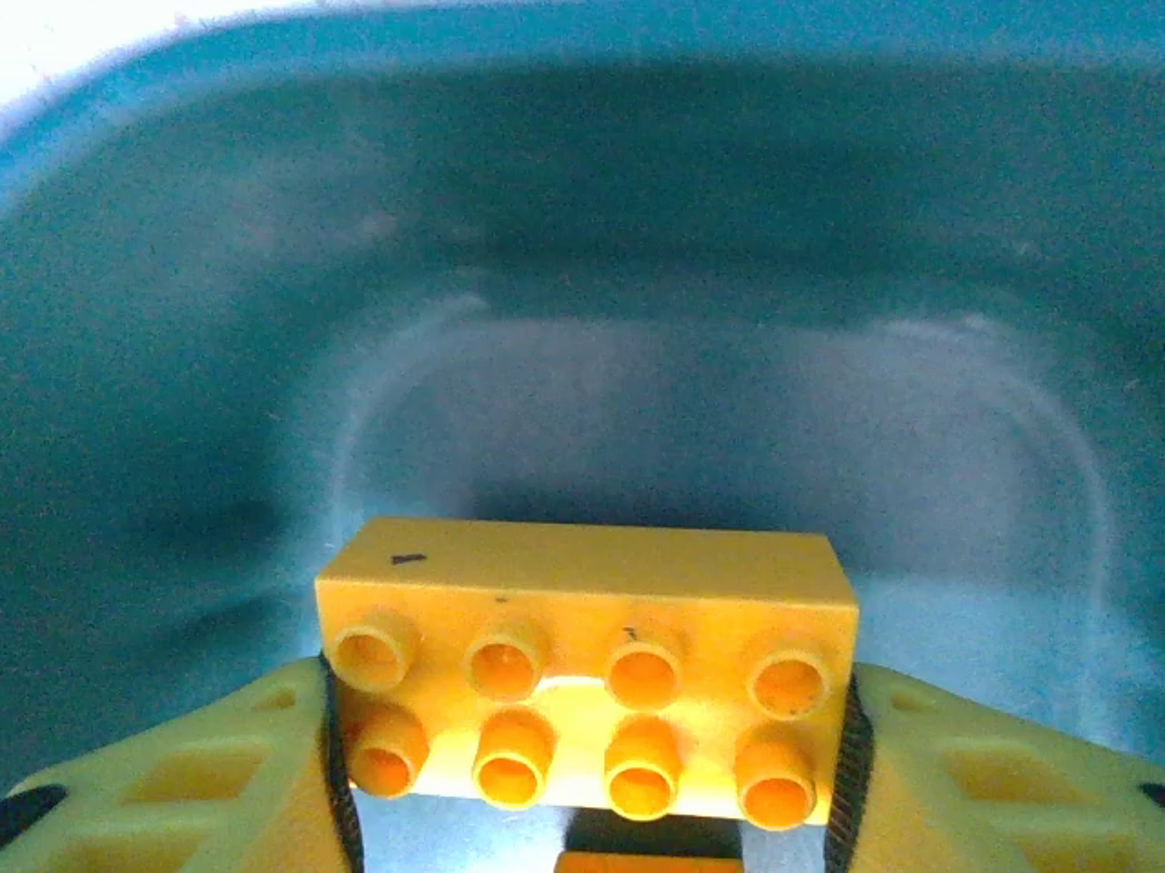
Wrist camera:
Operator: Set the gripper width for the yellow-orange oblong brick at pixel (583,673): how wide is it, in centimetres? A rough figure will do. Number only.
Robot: 4
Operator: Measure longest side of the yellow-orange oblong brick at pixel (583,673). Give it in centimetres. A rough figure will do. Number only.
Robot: 6
